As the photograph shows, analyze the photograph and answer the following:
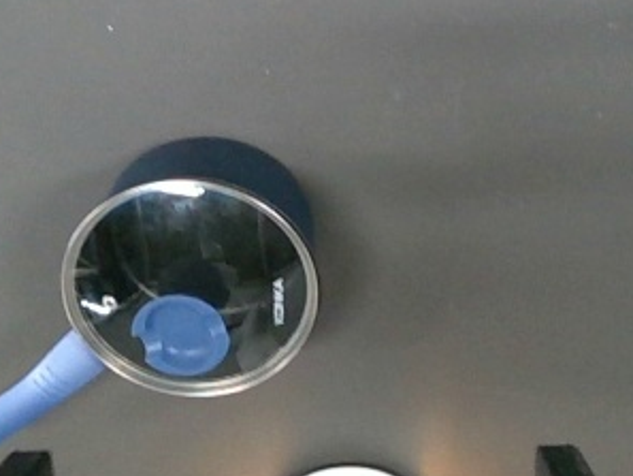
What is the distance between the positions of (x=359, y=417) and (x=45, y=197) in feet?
1.04

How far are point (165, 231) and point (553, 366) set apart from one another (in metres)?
0.35

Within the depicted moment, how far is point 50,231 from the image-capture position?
638 millimetres

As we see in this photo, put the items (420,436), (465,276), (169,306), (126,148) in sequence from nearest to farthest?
(169,306) → (126,148) → (465,276) → (420,436)

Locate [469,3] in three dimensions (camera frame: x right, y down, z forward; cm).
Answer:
(10.4, -15.9, 54.7)

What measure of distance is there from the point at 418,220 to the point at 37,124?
288mm

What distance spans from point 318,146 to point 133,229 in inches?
5.76

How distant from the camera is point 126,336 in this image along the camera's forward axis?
56.7 centimetres

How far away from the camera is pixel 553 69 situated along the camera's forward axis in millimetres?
569

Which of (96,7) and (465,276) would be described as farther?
(465,276)

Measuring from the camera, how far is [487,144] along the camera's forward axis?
0.60 m

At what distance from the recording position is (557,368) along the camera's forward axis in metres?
0.70

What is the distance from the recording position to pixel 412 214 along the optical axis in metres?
0.63

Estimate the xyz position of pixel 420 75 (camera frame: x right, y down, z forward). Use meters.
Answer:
(0.074, -0.114, 0.572)

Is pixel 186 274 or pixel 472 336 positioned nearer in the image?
pixel 186 274

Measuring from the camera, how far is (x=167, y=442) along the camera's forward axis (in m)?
0.74

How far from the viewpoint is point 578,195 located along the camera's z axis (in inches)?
24.28

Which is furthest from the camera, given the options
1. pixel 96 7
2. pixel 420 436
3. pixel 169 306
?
pixel 420 436

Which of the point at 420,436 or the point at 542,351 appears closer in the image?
the point at 542,351

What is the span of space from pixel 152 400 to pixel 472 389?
272 mm

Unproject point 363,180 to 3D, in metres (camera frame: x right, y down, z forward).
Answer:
(0.035, -0.043, 0.613)

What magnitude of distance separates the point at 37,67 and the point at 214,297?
203 mm

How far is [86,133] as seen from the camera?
597 millimetres
